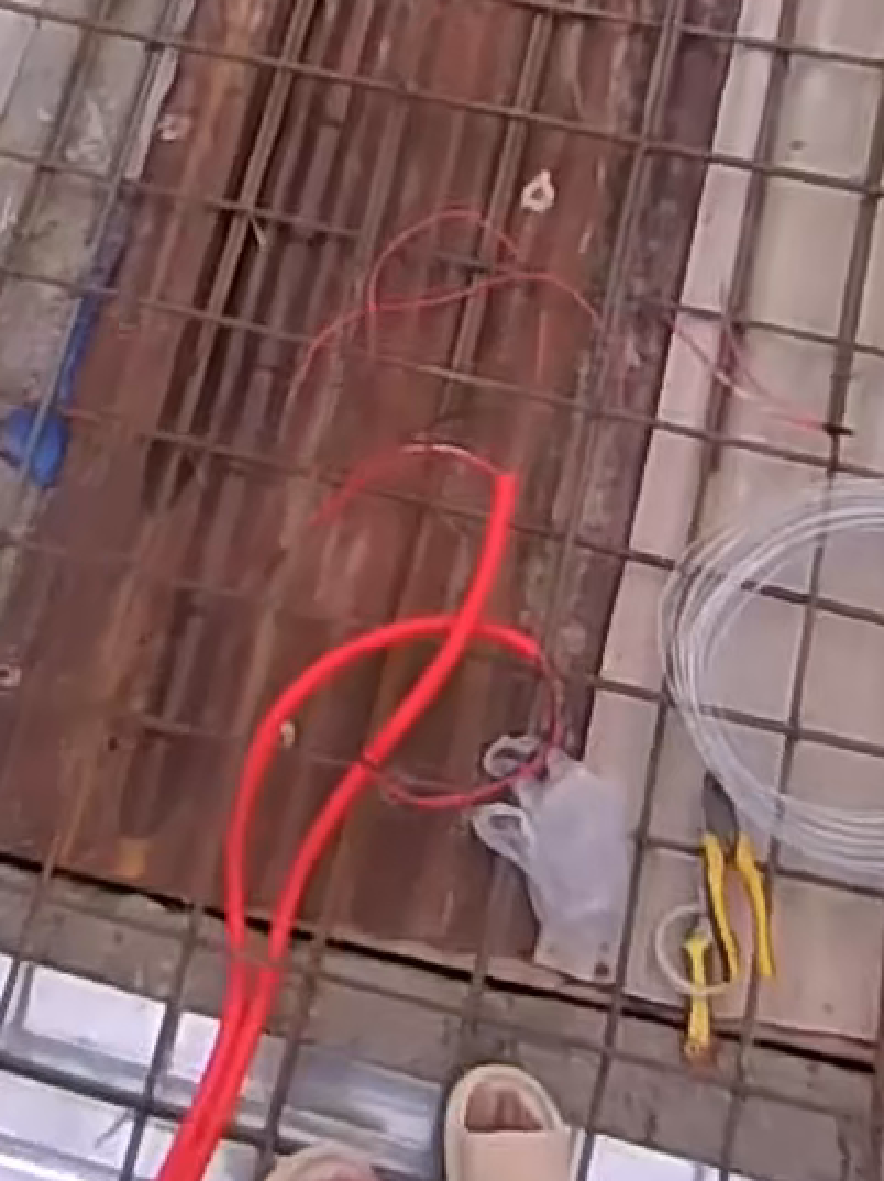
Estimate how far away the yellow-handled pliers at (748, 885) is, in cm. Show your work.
Edge pixels: (705, 777), (773, 974)
True size across the line of sight ≈ 21.2 cm
Size in the image = √((773 − 705)² + (974 − 777)²) = 208 px
Focal length ≈ 1440 px
Depth = focal length × true size / size in the image = 1440 × 21.2 / 208 = 146.8 cm
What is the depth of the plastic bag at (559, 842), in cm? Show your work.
Edge pixels: (494, 741), (611, 967)
True size across the line of sight ≈ 25.7 cm
Size in the image = √((611 − 494)² + (967 − 741)²) = 254 px
Depth = focal length × true size / size in the image = 1440 × 25.7 / 254 = 145.7 cm
